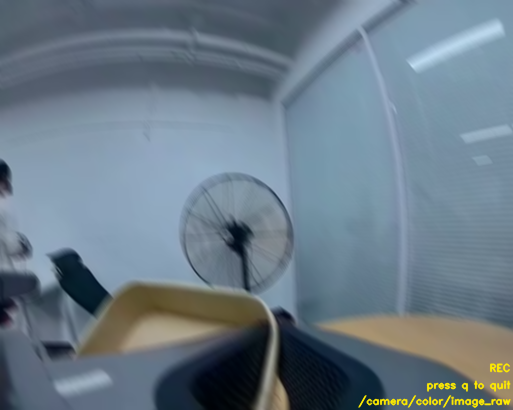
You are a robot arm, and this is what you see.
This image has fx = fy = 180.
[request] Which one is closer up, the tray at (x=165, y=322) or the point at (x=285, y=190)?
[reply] tray at (x=165, y=322)
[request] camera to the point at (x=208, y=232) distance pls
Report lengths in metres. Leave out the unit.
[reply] 1.2
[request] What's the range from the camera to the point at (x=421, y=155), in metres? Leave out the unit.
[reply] 0.6
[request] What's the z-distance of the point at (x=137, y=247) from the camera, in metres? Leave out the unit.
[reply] 1.4
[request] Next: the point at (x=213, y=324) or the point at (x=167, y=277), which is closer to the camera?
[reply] point at (x=213, y=324)
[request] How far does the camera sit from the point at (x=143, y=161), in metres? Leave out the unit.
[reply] 1.5
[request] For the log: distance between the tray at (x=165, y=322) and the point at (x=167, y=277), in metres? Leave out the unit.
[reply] 1.6
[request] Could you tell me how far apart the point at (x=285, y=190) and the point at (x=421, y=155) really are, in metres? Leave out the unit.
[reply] 1.2
